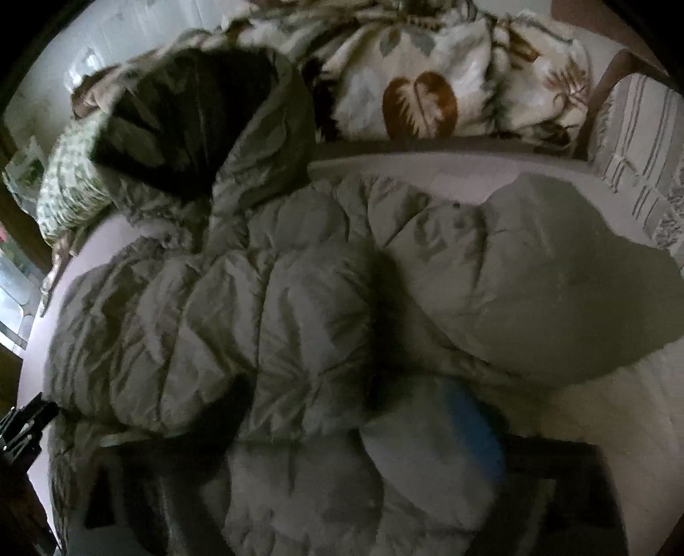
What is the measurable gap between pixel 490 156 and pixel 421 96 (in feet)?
0.50

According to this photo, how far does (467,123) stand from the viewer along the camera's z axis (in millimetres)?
262

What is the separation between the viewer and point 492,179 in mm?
290

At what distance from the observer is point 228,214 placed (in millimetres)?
247

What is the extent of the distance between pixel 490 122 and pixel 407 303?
30.7cm

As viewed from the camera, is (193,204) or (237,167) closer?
(237,167)

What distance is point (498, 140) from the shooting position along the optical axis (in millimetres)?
281

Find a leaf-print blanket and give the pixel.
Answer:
[428,73]

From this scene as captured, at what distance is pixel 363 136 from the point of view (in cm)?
31.1

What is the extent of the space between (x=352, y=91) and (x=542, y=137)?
0.28 m

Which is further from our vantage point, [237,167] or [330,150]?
[330,150]

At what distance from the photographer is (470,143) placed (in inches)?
11.70

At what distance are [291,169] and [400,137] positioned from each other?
162mm

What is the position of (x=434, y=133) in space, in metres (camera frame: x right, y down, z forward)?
(0.118, -0.223, 0.286)

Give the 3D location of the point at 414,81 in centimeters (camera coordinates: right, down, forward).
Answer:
(9.1, -29.0, 25.1)

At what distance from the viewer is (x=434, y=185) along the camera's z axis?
11.60 inches

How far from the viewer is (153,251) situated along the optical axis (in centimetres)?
24.8
